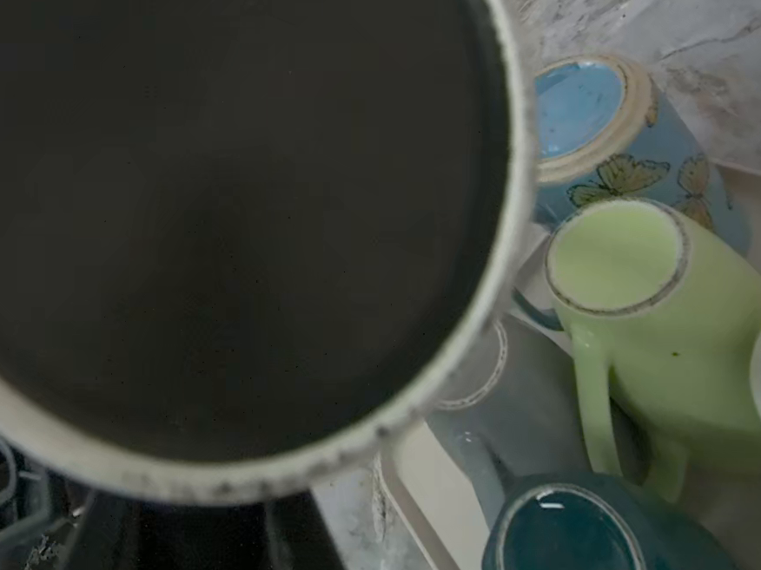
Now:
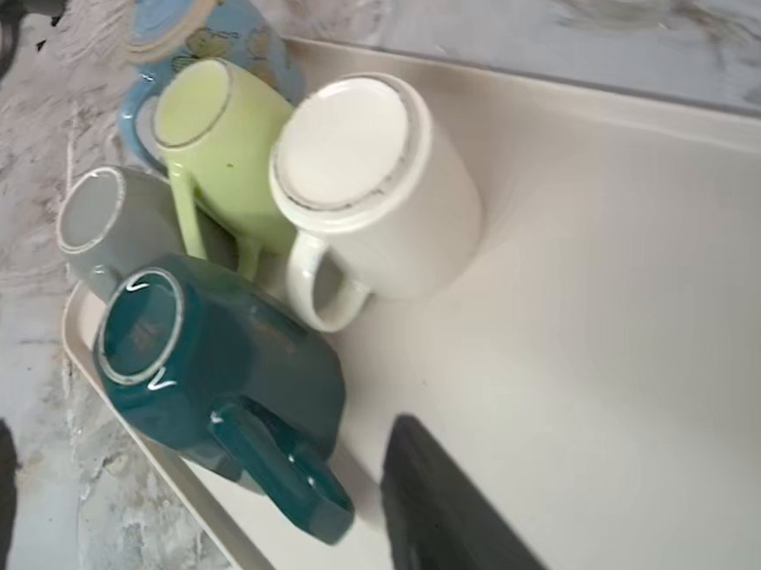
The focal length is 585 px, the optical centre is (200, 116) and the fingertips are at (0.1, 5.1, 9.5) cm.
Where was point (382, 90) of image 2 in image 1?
out of view
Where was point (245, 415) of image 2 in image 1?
out of view
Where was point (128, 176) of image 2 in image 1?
[509, 327]
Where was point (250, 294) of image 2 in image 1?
out of view
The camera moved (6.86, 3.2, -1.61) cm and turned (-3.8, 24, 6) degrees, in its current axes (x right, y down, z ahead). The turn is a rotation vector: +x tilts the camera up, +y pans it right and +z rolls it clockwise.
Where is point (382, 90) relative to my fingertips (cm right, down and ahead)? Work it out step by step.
Same point in image 1: out of view, so can't triangulate
Estimated depth ≈ 27.5 cm
Right of the camera = (x - centre x) * depth / focal length = (382 - 200) * 27.5 / 585 = 8.6 cm
Down from the camera = (y - centre y) * depth / focal length = (90 - 116) * 27.5 / 585 = -1.2 cm
From the fingertips = (right, down, depth) - fingertips = (8.6, -1.2, 27.5) - (0.1, 5.1, 9.5) = (8.5, -6.3, 18.0) cm
Between the fingers? no
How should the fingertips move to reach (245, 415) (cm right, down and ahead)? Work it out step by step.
Same point in image 1: out of view, so can't triangulate
Estimated depth ≈ 23.6 cm
Right of the camera ≈ 1.8 cm
Down from the camera ≈ 11.3 cm
From the fingertips = (right, down, depth) - fingertips = (1.8, 11.3, 23.6) - (0.1, 5.1, 9.5) = (1.7, 6.2, 14.1) cm
Between the fingers? no
